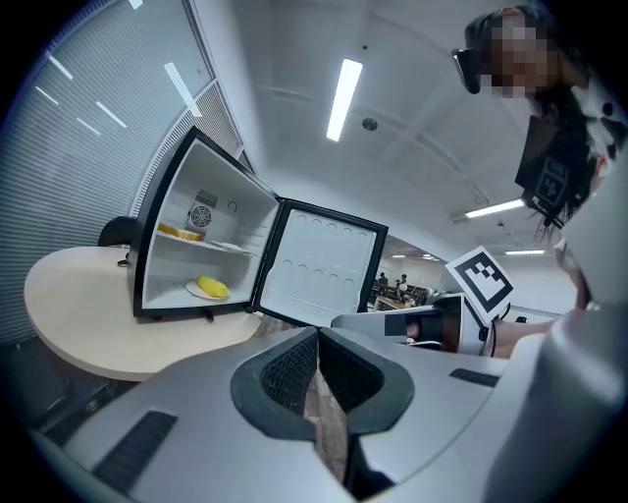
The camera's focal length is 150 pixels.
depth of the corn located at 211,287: 0.415 m
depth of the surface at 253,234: 0.576 m
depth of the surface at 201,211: 0.461 m
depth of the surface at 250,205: 0.606 m
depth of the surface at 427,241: 3.203 m
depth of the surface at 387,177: 3.008 m
